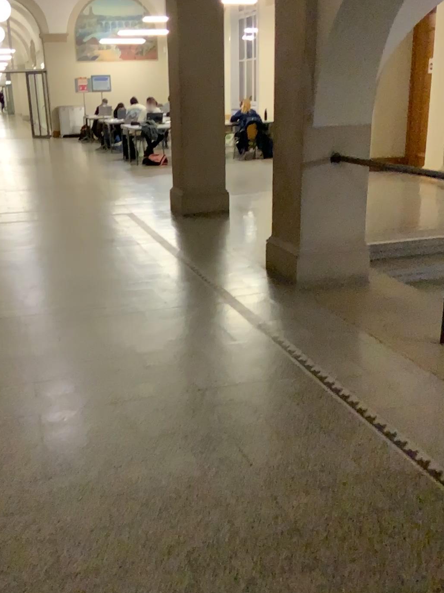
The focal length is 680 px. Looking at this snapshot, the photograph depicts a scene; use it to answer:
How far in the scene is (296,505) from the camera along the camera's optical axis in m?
2.46

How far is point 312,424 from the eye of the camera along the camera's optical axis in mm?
3053

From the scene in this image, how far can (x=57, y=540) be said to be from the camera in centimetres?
227

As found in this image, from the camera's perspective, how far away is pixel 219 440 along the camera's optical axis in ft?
9.60

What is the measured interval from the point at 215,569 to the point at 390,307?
284 centimetres

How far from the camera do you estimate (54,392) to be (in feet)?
11.2

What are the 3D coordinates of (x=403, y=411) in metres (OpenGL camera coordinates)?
(0.83, -0.53, -3.15)

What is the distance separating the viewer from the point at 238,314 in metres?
4.51

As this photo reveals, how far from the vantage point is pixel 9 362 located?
377 cm

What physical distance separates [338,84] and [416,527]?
3384 millimetres

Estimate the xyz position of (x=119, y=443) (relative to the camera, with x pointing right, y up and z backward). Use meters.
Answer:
(-0.44, -0.63, -2.90)

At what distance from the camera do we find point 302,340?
159 inches

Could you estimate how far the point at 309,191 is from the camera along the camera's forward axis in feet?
16.5

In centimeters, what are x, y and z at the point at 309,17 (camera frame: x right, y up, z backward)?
(59, 187, -472)

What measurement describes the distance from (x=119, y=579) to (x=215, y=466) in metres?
0.74

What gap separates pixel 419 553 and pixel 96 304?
304cm

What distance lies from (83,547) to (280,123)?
3576 mm

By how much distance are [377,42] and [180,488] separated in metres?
3.37
